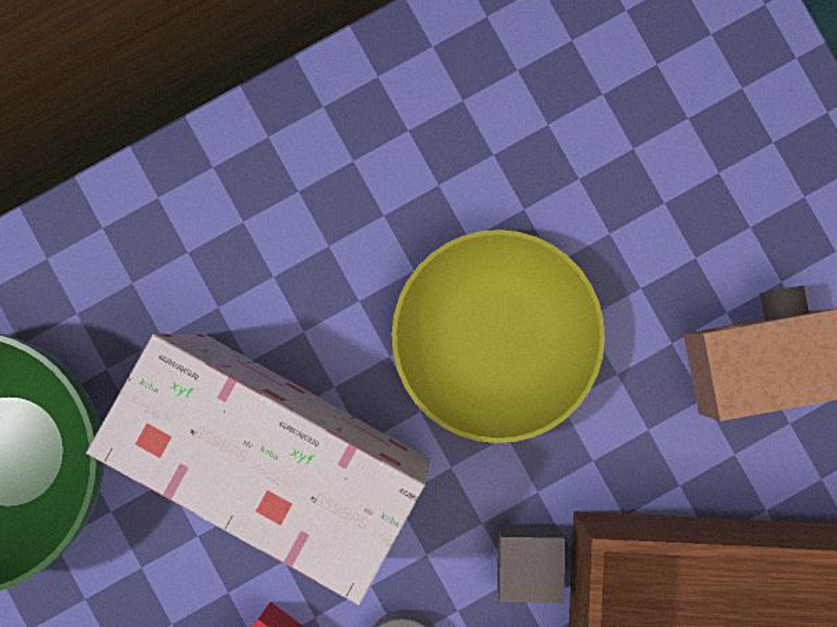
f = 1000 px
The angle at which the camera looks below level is 87°.
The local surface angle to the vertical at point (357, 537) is 90°.
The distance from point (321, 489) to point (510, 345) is 17 cm.
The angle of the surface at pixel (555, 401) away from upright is 36°.
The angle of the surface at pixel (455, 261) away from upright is 38°.
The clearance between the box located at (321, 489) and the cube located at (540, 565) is 6 cm.
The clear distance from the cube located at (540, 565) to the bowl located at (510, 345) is 6 cm.
